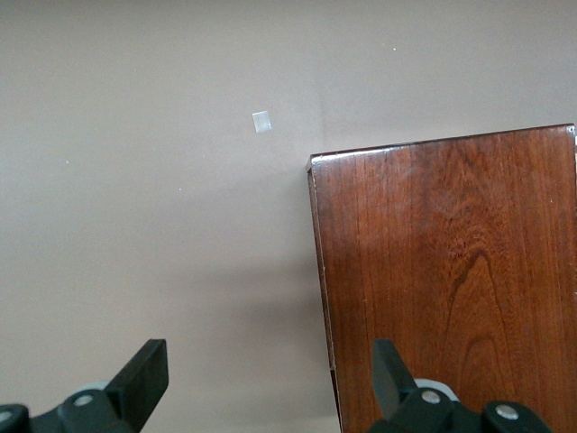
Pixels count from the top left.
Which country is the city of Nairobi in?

Kenya

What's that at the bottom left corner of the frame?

Part of the gripper

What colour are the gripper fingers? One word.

Black

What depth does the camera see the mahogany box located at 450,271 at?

34.6 centimetres.

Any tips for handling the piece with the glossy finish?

Grip gently, avoid scratching it

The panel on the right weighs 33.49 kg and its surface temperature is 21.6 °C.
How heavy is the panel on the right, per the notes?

It weighs 33.49 kg.

